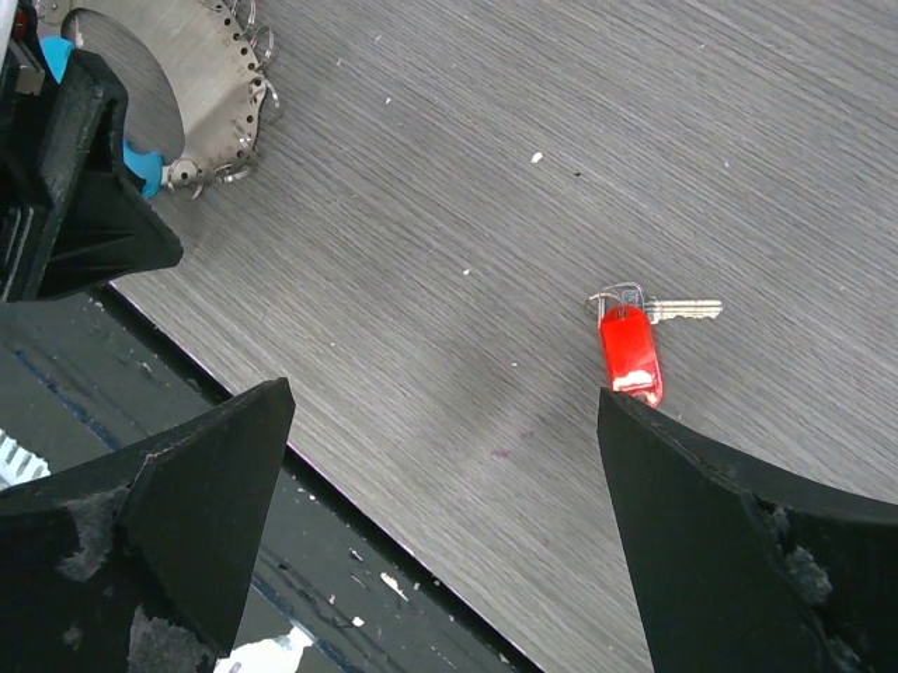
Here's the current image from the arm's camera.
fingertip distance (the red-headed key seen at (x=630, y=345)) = 12.1 centimeters
